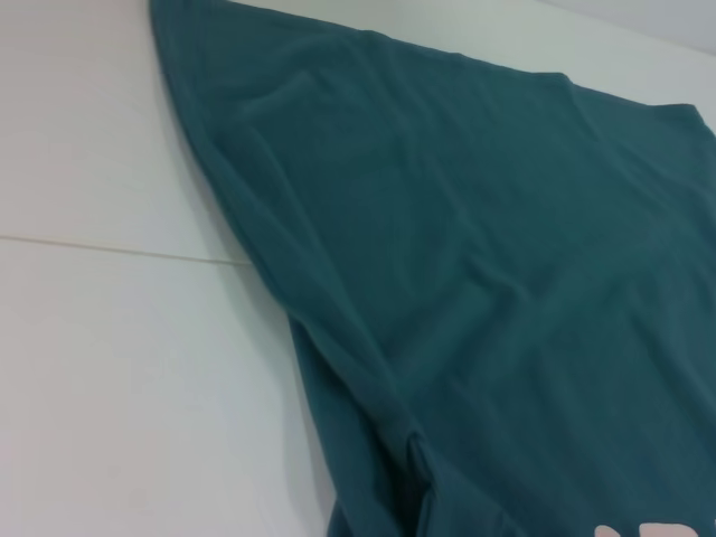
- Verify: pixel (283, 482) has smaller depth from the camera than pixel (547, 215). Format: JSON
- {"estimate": true}
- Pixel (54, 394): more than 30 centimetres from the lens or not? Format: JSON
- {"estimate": false}
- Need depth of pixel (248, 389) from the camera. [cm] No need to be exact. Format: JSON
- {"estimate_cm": 26}
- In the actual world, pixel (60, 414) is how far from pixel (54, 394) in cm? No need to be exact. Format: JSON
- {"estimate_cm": 1}
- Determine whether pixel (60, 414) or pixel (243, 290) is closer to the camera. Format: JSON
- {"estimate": "pixel (60, 414)"}
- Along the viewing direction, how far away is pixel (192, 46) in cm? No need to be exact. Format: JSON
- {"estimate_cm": 45}
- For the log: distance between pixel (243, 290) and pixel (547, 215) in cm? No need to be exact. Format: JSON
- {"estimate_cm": 23}
